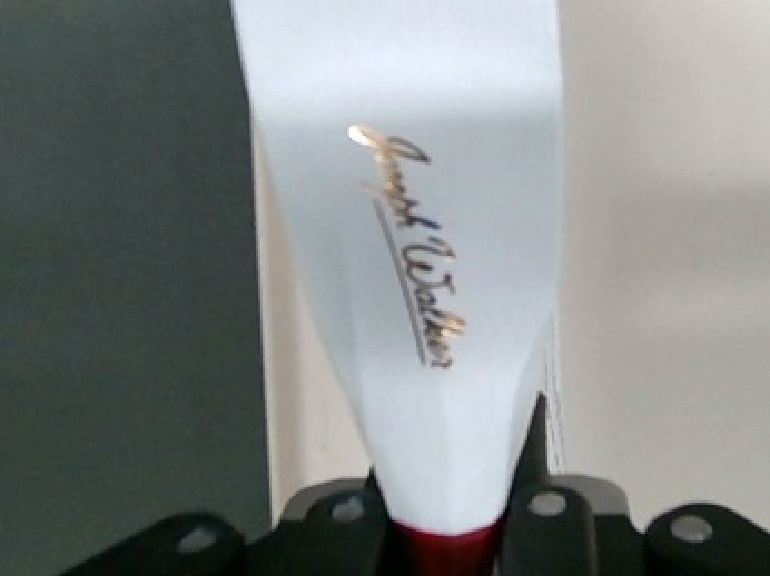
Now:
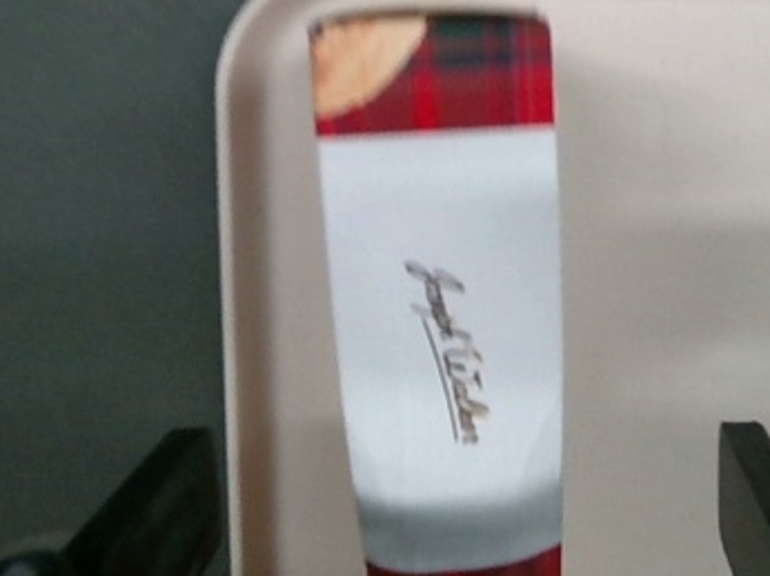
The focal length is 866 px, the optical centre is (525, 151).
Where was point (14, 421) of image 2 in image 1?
[116, 254]
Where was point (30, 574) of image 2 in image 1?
on the gripper
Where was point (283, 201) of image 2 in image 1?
hidden
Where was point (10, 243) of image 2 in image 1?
[112, 120]
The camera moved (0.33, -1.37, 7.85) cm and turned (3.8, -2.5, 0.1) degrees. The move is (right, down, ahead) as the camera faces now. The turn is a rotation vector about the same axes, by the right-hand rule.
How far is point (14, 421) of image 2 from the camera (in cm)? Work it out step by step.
Same point in image 1: (116, 254)
Lens distortion: small
Without the rotation = (116, 254) rotated by (-3.8, 2.5, -0.1) degrees = (158, 311)
Shift in x = 158 - 14 = 144 px
Pixels from centre = 158 - 525 = -367 px
Depth = (focal length * move right - pixels from centre * move ahead) / shift = (866 * 0.33 - (-367) * 7.85) / 144 = (285.78 - (-2880.95)) / 144 = 3166.73 / 144 = 22.0 cm
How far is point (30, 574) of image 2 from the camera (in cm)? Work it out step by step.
Same point in image 1: it moves with the camera, so can't triangulate
Depth by eye ≈ 10.4 cm
